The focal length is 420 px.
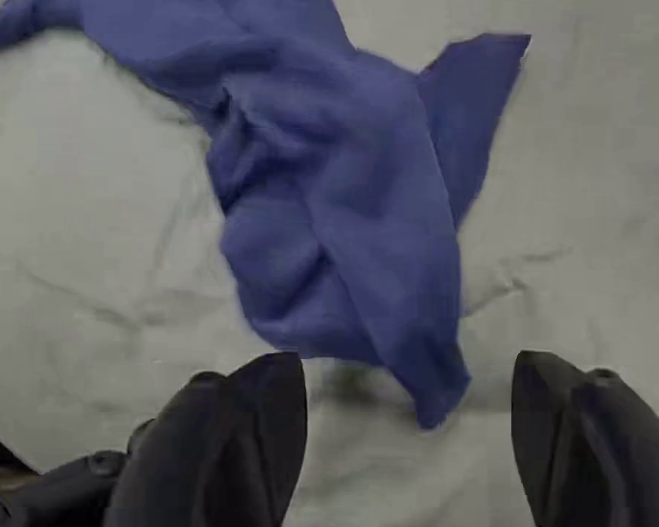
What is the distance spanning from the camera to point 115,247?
0.205 m

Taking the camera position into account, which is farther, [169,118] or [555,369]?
[169,118]

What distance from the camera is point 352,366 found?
17.1 cm

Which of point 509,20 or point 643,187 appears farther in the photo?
point 509,20

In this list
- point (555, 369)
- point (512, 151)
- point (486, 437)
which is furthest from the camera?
point (512, 151)

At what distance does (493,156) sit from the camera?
17.8 centimetres

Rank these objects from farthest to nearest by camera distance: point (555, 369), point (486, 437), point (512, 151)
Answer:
point (512, 151)
point (486, 437)
point (555, 369)

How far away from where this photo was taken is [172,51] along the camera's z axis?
219mm

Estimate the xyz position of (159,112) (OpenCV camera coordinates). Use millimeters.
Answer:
(-100, -80, 219)

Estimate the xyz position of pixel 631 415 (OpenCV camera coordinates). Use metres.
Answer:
(0.054, 0.032, 0.063)

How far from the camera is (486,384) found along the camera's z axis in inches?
6.23

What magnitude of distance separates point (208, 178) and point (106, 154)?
76 millimetres

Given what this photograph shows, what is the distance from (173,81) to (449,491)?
23.7 cm

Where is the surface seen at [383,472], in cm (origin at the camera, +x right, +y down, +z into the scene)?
(1.8, 8.6, 15.9)

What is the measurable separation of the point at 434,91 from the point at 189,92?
128 mm

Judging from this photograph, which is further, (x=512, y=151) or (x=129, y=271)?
(x=129, y=271)

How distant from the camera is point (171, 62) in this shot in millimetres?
203

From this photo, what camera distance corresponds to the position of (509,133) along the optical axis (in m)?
0.179

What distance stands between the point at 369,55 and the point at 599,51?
0.133 meters

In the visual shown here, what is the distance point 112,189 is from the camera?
0.701ft

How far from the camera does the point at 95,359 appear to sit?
19.5cm

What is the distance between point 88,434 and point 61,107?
201mm
